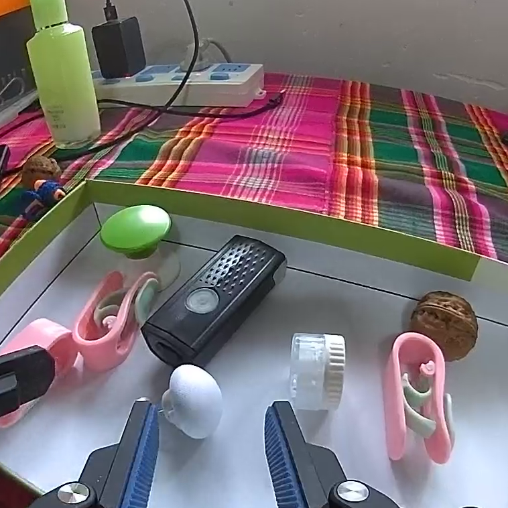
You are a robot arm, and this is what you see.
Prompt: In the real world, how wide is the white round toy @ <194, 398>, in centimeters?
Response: 2.1 centimeters

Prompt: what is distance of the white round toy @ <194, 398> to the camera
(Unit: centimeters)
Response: 13.5 centimeters

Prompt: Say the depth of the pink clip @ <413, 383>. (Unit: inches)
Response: 5.4 inches

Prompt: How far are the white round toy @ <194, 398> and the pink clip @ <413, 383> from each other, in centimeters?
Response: 8.0 centimeters

